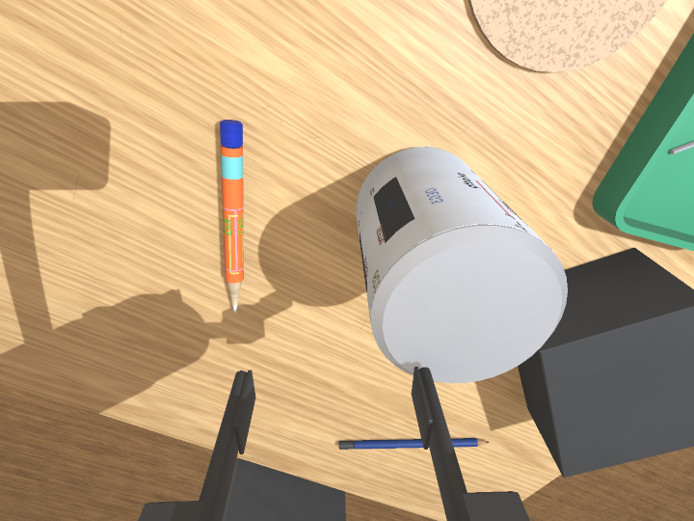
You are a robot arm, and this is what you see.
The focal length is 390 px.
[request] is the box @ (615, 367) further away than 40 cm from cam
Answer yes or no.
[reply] no
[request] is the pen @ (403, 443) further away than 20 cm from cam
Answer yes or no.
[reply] yes
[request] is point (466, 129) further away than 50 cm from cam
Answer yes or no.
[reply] no
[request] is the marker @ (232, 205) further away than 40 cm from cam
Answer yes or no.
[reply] no
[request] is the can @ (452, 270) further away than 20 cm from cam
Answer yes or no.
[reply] no
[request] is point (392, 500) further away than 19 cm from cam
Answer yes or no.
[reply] yes
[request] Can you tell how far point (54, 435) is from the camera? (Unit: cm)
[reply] approx. 124.5 cm
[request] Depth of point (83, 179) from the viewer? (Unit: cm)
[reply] approx. 22.5 cm
